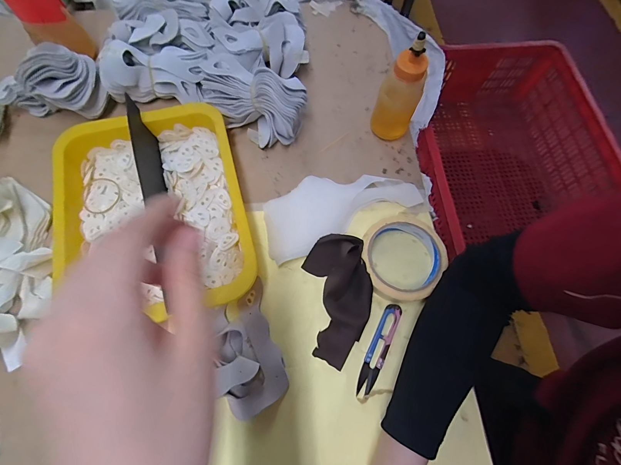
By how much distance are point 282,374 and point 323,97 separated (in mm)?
374

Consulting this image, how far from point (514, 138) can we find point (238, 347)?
3.151 ft

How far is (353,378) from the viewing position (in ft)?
1.059

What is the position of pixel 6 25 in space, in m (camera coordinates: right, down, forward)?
(-0.465, -0.316, 0.473)

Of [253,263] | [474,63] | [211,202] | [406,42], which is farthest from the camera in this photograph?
[474,63]

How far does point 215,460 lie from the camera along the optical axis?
303 millimetres

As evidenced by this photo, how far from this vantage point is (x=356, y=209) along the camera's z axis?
385mm

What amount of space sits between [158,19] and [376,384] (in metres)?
0.539

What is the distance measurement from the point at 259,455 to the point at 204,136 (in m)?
0.363

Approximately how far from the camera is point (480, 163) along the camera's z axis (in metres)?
0.877

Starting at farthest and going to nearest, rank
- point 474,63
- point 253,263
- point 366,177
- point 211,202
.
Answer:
1. point 474,63
2. point 366,177
3. point 211,202
4. point 253,263

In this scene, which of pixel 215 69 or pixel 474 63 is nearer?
pixel 215 69

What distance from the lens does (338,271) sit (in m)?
0.333

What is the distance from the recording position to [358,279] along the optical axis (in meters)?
0.352

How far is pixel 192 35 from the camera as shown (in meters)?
0.426

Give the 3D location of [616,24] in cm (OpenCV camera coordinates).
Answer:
(168.5, -114.5, 170.3)

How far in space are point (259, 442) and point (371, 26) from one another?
23.36 inches

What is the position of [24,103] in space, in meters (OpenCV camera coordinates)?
(-0.376, -0.170, 0.408)

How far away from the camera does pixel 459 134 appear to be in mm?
908

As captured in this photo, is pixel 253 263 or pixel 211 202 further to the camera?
pixel 211 202

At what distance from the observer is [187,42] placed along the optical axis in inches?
16.78

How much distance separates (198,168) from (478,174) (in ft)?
2.550

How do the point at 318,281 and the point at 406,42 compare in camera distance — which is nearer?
the point at 318,281
